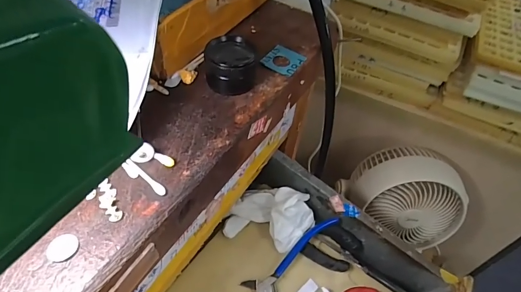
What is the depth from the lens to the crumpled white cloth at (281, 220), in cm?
41.9
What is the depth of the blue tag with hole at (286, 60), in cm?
31.1
